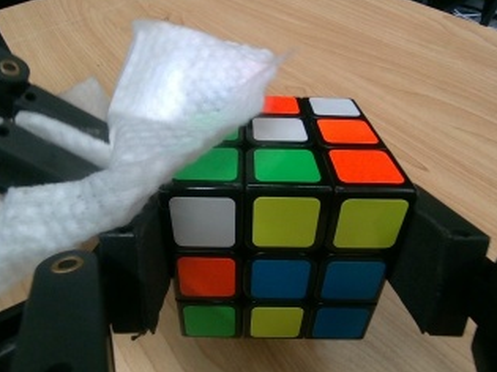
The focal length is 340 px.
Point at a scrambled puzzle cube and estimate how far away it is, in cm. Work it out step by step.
Location: (286, 207)
Edge pixels: (163, 217), (407, 217)
Span in the image = 407 − 163 = 244 px
Actual span ≈ 5.3 cm
Distance from the camera = focal length × actual span / span in the image = 340 × 5.3 / 244 = 7.4 cm
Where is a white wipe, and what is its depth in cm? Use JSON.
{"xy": [193, 79], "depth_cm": 8.7}
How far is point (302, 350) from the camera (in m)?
0.14
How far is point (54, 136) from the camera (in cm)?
9.4
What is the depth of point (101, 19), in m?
0.33
